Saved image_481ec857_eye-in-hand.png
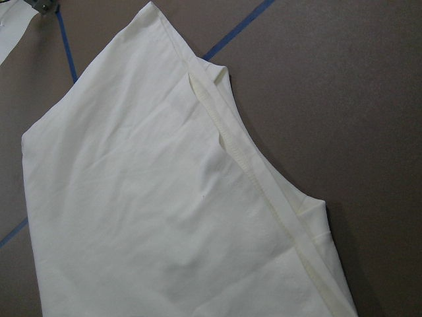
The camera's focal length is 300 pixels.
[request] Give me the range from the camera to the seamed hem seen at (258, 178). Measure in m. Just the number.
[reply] 0.262
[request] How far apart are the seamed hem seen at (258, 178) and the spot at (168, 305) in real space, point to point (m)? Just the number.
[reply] 0.142
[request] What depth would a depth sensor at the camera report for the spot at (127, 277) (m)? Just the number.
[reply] 0.314
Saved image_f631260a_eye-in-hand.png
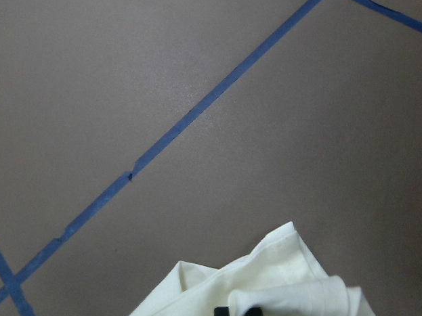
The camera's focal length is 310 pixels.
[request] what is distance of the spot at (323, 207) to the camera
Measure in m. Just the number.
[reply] 0.225
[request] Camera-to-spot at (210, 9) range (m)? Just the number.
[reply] 0.330
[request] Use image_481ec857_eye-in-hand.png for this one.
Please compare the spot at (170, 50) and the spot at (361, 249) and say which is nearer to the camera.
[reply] spot at (361, 249)
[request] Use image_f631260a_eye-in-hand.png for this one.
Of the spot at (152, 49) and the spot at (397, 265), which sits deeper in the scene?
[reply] spot at (152, 49)
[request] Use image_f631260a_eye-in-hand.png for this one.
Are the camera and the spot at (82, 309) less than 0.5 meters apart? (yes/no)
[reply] Yes
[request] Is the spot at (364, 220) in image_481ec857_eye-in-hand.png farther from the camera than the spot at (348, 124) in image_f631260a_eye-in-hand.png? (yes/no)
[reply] No
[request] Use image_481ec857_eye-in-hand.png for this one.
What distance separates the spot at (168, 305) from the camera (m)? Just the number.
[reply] 0.279
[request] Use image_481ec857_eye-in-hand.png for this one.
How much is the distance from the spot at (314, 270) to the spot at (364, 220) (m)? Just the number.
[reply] 0.050
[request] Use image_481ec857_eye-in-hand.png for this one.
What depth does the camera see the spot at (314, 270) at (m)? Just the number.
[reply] 0.220
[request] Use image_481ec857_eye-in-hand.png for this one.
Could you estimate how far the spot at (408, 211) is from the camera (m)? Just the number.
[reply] 0.201
